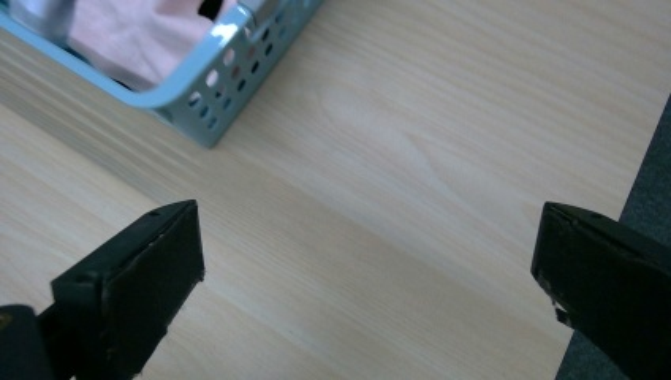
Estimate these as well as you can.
| point (280, 97) camera distance | 24 cm |
| camera depth of point (16, 144) | 23 cm |
| point (504, 298) depth from viewpoint | 21 cm |
| camera depth of point (507, 306) | 21 cm |
| point (56, 206) depth estimate | 22 cm |
| point (458, 250) camera distance | 21 cm |
| estimated depth of point (261, 163) | 23 cm |
